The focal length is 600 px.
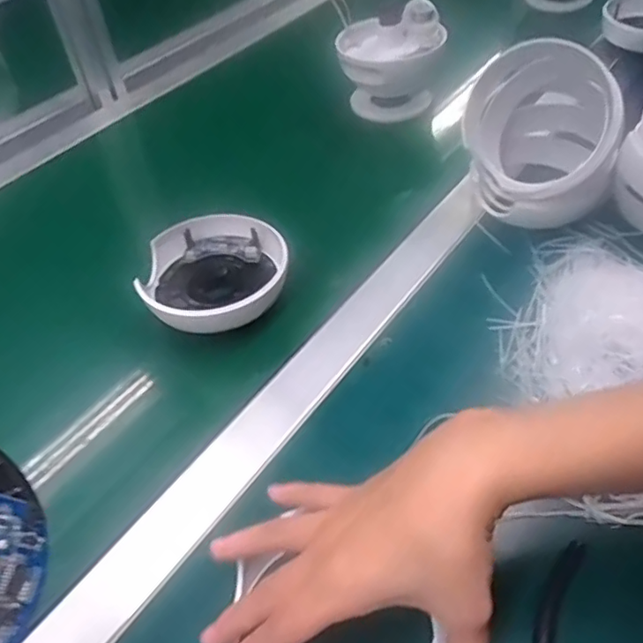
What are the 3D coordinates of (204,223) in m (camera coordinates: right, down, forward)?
(-0.100, -0.083, 0.511)

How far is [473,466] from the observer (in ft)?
0.82

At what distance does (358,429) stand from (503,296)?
6.50 inches

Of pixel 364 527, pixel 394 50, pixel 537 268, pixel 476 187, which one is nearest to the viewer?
pixel 364 527

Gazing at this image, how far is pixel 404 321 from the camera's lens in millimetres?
456

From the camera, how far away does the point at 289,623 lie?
0.878 feet

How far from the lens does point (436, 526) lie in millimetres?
247

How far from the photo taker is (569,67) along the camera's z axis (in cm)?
51.6

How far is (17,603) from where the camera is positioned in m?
0.21

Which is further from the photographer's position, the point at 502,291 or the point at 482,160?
the point at 482,160

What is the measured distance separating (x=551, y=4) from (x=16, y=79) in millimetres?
849

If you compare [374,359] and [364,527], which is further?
[374,359]

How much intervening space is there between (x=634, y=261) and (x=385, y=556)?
0.36 m

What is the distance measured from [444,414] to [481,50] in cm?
125.5

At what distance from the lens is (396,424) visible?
0.41 meters

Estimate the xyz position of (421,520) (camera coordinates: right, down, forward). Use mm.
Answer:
(41, 83, 249)

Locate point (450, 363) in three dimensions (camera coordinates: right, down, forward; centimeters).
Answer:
(9.3, 3.1, 43.4)

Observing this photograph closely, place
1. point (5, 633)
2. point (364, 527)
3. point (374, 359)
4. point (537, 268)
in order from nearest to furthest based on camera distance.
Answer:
point (5, 633), point (364, 527), point (374, 359), point (537, 268)

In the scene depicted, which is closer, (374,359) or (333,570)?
(333,570)

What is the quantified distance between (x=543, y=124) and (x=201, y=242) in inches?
13.34

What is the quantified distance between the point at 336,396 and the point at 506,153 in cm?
33.3

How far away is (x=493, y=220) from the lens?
0.53 meters

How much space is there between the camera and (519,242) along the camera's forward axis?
51.7cm
